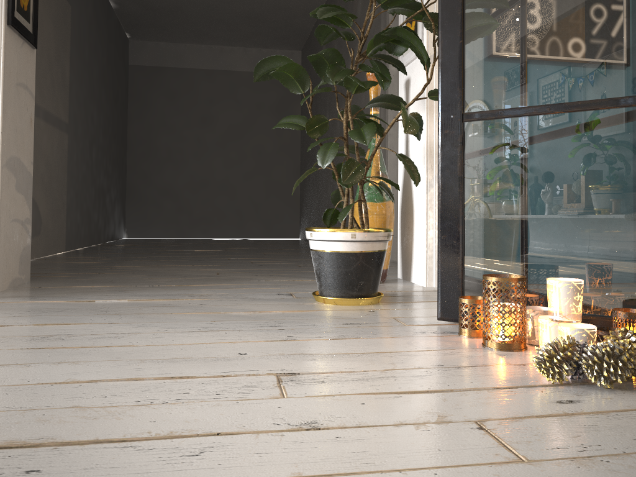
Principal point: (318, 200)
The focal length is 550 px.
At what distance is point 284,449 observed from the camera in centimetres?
80

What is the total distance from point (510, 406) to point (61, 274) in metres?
2.81

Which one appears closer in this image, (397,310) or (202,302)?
(397,310)

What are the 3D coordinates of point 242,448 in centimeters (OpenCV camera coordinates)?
(-11, 36, 80)

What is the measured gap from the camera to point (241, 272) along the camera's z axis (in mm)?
3357

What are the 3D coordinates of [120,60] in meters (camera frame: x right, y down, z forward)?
(-2.74, -1.95, 7.64)

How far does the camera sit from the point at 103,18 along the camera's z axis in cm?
648

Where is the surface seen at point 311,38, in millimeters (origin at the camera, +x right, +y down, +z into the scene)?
(-93, -2312, 7805)

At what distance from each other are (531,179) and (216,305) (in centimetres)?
120

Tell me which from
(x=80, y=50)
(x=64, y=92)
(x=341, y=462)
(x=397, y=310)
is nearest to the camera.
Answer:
(x=341, y=462)

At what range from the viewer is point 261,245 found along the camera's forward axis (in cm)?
651

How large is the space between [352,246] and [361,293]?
7.6 inches

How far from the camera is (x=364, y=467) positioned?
0.74 metres

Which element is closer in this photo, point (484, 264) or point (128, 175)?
point (484, 264)

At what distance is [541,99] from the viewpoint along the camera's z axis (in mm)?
1615

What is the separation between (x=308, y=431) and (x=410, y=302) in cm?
140

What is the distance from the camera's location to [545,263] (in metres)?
1.59

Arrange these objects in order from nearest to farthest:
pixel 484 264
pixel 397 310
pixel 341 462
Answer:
pixel 341 462
pixel 484 264
pixel 397 310

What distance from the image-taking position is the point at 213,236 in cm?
846

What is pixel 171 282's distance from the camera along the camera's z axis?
2.80 meters

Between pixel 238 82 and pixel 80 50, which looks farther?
pixel 238 82

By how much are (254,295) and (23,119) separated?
144 centimetres

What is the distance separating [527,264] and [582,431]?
0.79 meters
